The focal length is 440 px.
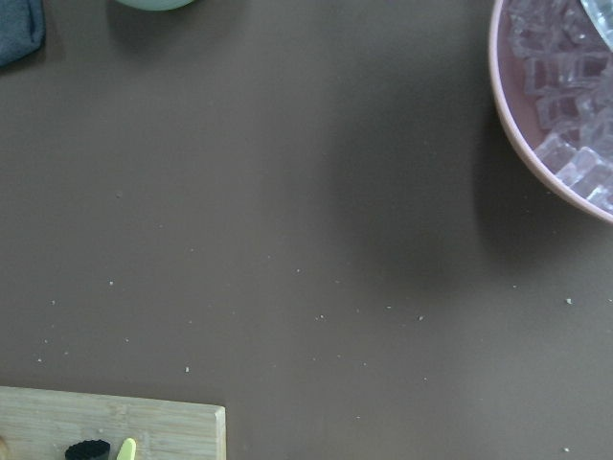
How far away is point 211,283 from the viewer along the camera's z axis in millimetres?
364

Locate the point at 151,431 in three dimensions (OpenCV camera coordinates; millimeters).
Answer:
(-124, 162, 353)

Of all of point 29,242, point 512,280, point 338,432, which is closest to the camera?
point 512,280

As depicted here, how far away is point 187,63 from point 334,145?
14.9 cm

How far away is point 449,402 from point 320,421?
0.097 m

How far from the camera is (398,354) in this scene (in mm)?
326

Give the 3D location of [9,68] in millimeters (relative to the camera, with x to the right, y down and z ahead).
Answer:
(-287, -154, 423)

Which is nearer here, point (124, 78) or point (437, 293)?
point (437, 293)

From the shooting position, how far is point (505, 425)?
307mm

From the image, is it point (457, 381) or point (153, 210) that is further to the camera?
point (153, 210)

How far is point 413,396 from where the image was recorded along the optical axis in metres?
0.322

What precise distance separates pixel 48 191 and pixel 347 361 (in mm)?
309

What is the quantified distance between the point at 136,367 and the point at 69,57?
28.8 cm

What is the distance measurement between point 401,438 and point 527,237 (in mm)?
170

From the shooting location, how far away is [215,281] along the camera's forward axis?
363mm

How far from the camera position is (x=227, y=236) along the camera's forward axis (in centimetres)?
36.3

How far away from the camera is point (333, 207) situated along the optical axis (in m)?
0.342

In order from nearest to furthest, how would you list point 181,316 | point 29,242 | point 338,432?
point 338,432, point 181,316, point 29,242

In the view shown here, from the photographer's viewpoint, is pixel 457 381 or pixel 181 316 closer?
pixel 457 381

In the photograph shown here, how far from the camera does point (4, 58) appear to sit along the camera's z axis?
1.365ft

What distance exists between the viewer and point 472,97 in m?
0.321

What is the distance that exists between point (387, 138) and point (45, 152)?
312 millimetres

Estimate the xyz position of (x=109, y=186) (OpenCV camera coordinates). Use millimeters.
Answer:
(-175, -37, 391)
